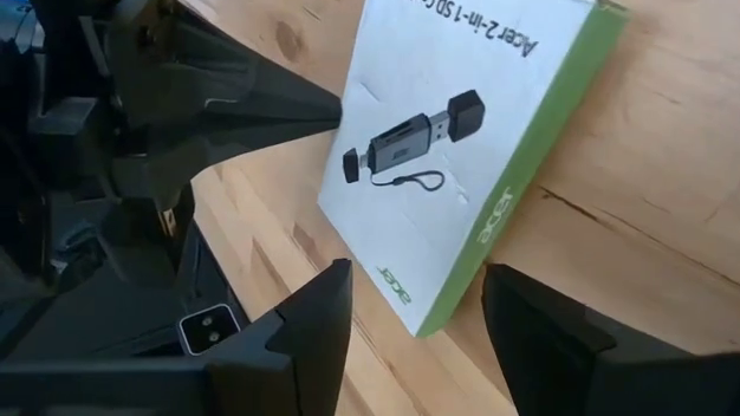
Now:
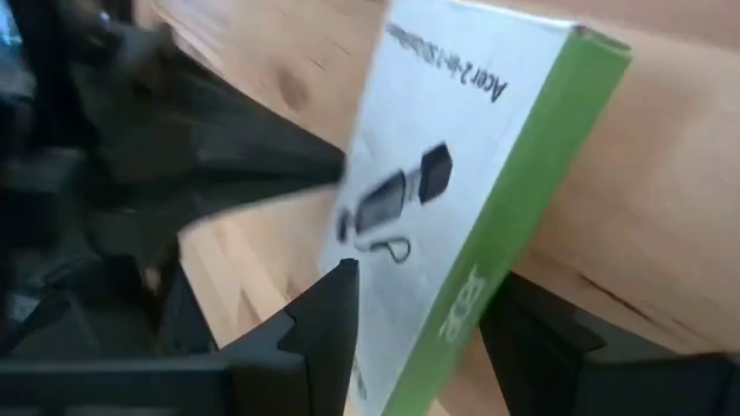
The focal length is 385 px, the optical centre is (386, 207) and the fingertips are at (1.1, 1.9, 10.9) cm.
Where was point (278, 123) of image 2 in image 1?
[278, 71]
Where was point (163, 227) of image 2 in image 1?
[177, 171]
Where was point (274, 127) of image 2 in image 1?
[275, 74]
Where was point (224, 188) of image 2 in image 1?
[231, 134]
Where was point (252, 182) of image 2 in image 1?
[259, 128]
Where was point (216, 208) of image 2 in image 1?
[228, 155]
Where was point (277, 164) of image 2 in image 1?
[281, 110]
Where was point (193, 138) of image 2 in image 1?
[197, 84]
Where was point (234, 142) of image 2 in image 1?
[238, 88]
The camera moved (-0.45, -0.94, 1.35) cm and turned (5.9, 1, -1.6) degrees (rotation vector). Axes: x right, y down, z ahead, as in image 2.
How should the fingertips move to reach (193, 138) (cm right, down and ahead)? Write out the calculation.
Match in image 1: (197, 84)
Lens distortion: small
Without the rotation = (197, 84) rotated by (-5.9, -1, 1.6) degrees = (197, 120)
Parallax in y = 120 - 138 = -18 px
Pixels from centre = 120 - 207 = -87 px
Depth = (focal length * move down - pixels from centre * move ahead) / parallax = (385 * (-0.94) - (-87) * 1.35) / (-18) = (-361.9 - (-117.45)) / (-18) = -244.45 / (-18) = 13.6 cm
Right of the camera = (x - centre x) * depth / focal length = (193 - 386) * 13.6 / 385 = -6.8 cm
Down from the camera = (y - centre y) * depth / focal length = (138 - 207) * 13.6 / 385 = -2.4 cm
Offset = (right, down, depth) - fingertips = (-6.8, -2.4, 13.6) - (1.1, 1.9, 10.9) = (-7.9, -4.3, 2.7) cm
Between the fingers? no
